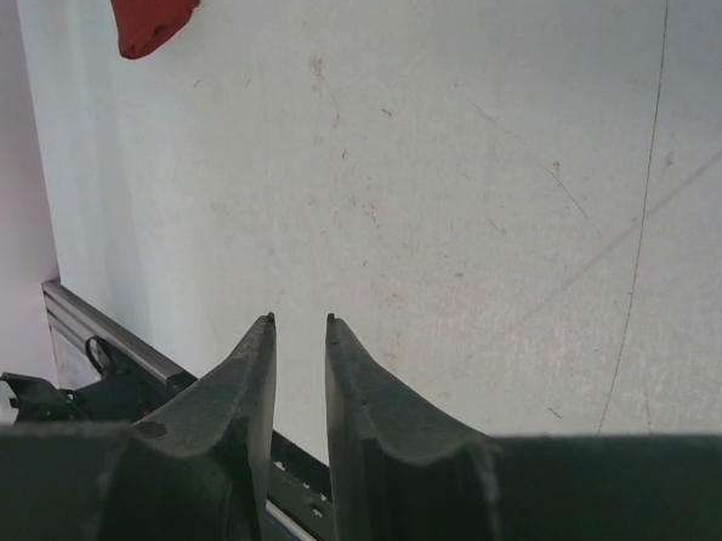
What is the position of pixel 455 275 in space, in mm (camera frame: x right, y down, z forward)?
(46, 3, 265)

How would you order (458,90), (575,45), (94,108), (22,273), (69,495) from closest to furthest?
1. (69,495)
2. (575,45)
3. (458,90)
4. (94,108)
5. (22,273)

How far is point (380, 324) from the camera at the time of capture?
306 millimetres

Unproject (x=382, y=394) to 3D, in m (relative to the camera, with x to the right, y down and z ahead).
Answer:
(0.003, 0.021, 0.091)

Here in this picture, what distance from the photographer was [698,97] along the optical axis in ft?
0.611

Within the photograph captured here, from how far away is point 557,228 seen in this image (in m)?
0.227

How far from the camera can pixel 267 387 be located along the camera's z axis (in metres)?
0.102

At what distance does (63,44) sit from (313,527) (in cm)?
52.2

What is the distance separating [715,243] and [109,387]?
528 millimetres

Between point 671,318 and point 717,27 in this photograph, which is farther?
point 671,318

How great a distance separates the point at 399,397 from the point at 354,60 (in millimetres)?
226

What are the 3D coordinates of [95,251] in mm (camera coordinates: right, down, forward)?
(-307, -22, 575)

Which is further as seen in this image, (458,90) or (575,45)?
(458,90)

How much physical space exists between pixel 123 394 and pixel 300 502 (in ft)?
0.788

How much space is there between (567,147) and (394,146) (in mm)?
85

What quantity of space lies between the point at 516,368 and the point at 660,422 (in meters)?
0.060

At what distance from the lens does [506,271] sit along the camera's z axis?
24.7 cm

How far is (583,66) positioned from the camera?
0.206 m

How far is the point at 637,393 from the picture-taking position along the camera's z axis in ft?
0.730

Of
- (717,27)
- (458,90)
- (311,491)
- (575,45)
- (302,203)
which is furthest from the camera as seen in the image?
(311,491)

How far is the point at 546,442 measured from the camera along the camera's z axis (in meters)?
0.035

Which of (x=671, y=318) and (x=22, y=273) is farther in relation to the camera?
(x=22, y=273)

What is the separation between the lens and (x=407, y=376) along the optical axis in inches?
11.92
